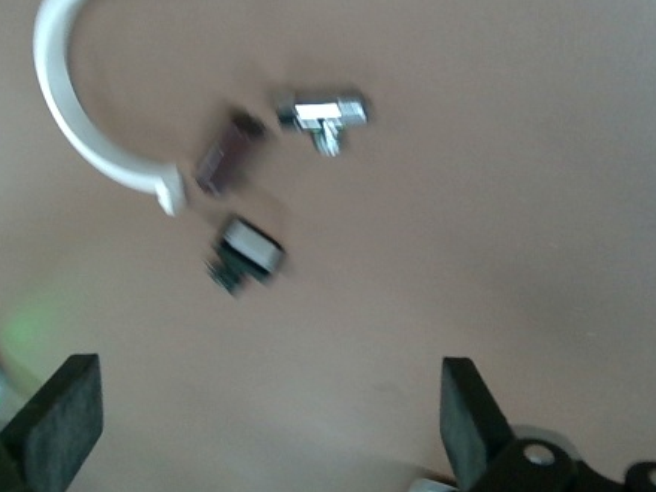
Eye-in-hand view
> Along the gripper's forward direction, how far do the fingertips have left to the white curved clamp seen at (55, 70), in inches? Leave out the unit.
10.5
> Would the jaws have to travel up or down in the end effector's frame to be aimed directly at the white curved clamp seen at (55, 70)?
up
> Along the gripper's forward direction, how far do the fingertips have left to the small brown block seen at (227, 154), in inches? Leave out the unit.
9.7
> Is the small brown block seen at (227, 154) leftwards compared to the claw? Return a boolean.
true
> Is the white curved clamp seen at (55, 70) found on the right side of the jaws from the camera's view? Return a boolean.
false
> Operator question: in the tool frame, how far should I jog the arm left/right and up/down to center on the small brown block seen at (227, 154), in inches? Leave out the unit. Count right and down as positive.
(-1.8, -2.1)
